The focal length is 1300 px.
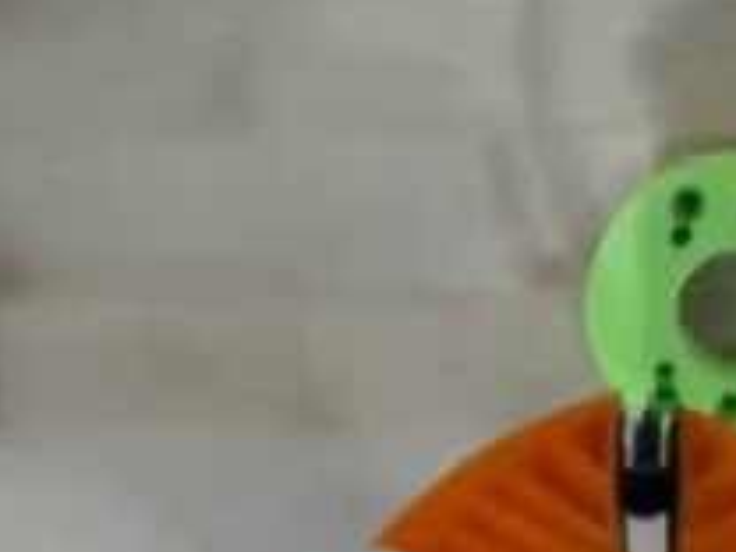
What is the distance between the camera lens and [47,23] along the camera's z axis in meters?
0.403

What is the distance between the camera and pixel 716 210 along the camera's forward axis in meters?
0.340

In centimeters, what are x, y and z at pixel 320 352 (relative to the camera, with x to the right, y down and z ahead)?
(-1.4, 2.4, 40.6)

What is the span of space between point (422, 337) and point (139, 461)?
0.105 metres

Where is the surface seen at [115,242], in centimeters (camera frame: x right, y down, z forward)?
(-7.4, -0.9, 41.6)

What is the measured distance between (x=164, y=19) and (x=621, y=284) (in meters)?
0.150

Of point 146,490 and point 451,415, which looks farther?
point 146,490

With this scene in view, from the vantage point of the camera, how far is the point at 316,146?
1.278ft

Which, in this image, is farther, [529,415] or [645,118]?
[529,415]

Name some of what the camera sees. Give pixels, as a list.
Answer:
- tiny dark screw [645,461]

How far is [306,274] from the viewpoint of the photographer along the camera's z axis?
15.78 inches

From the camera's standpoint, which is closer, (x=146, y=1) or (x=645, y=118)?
(x=645, y=118)

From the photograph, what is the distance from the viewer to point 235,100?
39.3 centimetres

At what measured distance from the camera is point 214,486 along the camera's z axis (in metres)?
0.429

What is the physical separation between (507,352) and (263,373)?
0.078 m

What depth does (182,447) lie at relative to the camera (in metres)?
0.428

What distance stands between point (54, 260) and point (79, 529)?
91 millimetres

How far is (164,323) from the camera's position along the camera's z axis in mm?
419
